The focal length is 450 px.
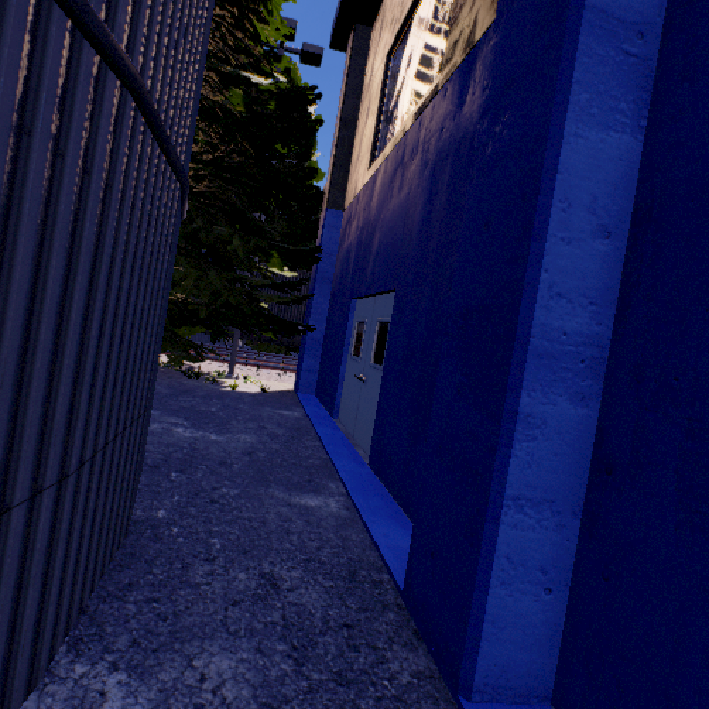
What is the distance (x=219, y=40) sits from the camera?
9.32m

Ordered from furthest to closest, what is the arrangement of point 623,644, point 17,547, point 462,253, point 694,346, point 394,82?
point 394,82 → point 462,253 → point 623,644 → point 694,346 → point 17,547

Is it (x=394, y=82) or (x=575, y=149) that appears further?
(x=394, y=82)

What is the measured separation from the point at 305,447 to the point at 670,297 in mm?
5563

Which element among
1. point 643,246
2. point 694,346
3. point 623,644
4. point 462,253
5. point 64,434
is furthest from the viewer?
point 462,253

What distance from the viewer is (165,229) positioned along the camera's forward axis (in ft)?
10.1

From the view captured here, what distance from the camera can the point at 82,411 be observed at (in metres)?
2.01

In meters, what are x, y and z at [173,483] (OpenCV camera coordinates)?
(-1.89, 1.33, 4.61)

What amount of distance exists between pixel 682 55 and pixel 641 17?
12.8 inches

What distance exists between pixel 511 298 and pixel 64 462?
231cm

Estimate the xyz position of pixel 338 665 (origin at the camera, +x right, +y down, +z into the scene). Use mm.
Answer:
(-99, 1702, 2555)

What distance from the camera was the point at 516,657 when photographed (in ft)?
8.09

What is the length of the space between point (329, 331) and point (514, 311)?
29.7 feet

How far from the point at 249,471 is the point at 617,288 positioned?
4.35 m

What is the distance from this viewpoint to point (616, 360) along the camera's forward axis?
239 cm

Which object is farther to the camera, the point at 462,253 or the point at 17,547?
the point at 462,253

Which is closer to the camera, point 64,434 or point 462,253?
point 64,434

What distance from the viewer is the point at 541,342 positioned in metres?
2.37

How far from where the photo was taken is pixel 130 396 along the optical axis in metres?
2.85

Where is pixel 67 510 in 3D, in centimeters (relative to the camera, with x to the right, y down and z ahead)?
(-133, 71, 203)

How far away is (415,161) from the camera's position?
626 centimetres

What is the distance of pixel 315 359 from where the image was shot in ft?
40.0

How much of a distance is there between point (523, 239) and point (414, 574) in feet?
7.51
